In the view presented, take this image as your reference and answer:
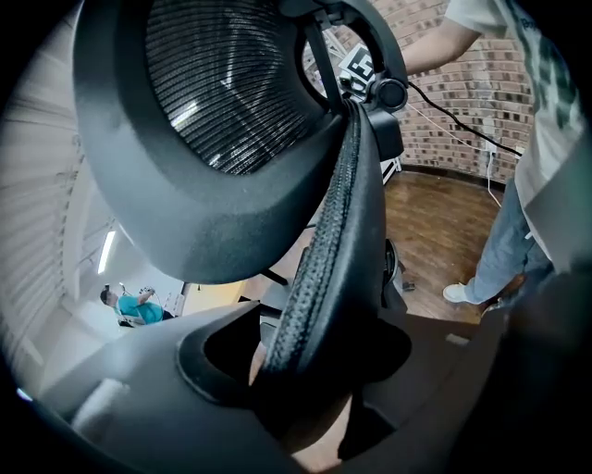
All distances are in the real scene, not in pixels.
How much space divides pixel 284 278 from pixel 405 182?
1698 mm

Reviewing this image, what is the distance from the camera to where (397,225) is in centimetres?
105.1

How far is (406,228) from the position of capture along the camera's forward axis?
986 mm

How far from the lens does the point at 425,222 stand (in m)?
0.903

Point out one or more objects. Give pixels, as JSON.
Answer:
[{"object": "brick wall", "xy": [467, 81]}, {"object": "white shoe", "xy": [459, 293]}]

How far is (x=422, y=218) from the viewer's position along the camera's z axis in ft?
3.051

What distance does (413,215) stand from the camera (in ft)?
3.259

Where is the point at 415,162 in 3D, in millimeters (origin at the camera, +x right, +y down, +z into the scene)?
(1237, -748, 1099)

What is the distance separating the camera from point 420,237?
877 millimetres

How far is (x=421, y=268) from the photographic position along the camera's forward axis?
77.2 cm

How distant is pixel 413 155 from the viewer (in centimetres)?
105.8

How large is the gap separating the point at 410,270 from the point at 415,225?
0.395m

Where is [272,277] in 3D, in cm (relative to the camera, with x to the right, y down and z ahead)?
(-25.5, 44.9, 140.3)
